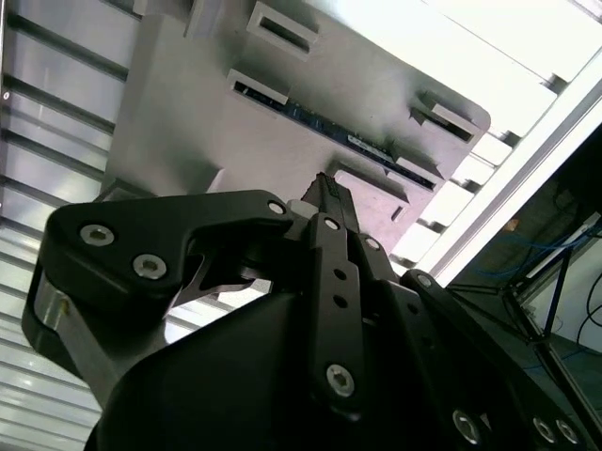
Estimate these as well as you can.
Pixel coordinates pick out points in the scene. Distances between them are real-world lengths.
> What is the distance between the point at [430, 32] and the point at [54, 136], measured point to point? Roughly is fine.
About 26 cm.
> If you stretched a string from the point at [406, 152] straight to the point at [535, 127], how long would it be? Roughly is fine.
About 9 cm.
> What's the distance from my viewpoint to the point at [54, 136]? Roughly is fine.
About 26 cm.
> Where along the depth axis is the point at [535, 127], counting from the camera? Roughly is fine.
About 24 cm.
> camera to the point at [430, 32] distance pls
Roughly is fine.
About 21 cm.
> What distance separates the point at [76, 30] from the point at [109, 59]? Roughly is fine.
About 2 cm.
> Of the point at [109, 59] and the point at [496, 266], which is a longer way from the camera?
The point at [496, 266].
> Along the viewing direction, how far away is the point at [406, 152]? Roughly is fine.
About 24 cm.
